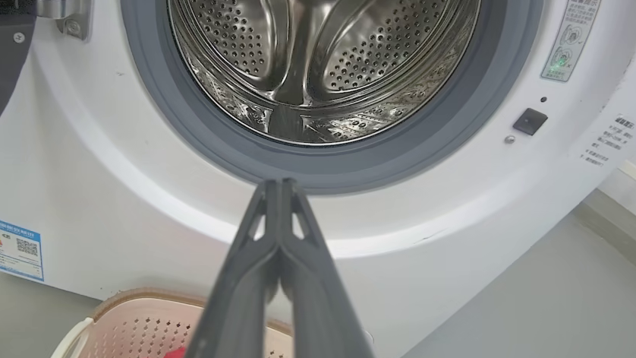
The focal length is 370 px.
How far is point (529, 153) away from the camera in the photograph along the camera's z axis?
378 millimetres

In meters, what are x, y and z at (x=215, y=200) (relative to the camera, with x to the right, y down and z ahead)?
(-0.117, 0.024, 0.420)

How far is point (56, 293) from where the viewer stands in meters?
0.52

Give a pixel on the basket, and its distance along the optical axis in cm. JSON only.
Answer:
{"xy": [105, 354], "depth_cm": 43.8}

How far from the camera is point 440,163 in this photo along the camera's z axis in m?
0.39

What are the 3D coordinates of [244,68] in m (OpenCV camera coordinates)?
(-0.150, -0.227, 0.748)

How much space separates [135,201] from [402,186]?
293 millimetres

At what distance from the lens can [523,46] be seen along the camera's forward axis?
12.57 inches

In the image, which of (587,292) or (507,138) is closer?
(507,138)

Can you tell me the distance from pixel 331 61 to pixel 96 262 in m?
0.56

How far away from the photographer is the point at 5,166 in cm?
37.0

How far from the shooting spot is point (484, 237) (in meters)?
0.42

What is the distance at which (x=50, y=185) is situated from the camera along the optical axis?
0.39 m

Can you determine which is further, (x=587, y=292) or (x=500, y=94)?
(x=587, y=292)

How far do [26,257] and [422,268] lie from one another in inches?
20.03

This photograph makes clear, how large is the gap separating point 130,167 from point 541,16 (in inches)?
16.10

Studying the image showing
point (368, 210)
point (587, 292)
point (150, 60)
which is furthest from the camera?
point (587, 292)

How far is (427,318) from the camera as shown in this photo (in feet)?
1.71
